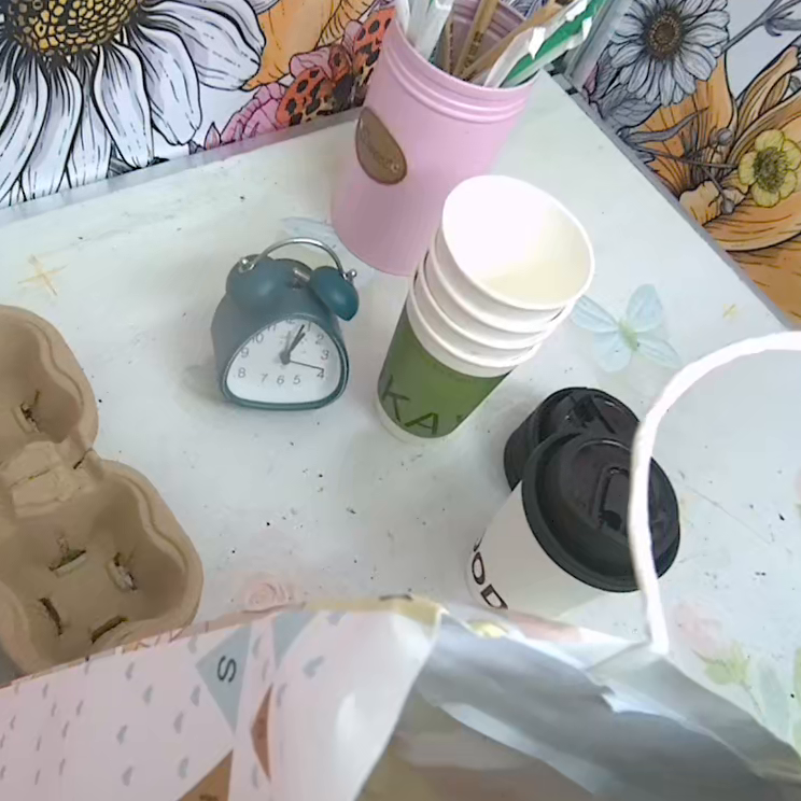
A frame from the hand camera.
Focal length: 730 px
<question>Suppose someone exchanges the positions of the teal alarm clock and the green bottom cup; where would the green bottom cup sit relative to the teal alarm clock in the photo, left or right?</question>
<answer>left</answer>
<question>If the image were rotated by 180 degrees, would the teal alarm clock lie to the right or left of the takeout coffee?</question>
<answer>right</answer>
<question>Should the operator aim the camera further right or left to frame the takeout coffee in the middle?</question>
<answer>right</answer>
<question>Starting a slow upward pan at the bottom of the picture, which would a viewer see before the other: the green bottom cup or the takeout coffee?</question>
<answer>the takeout coffee</answer>
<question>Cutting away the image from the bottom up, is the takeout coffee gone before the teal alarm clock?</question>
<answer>yes</answer>
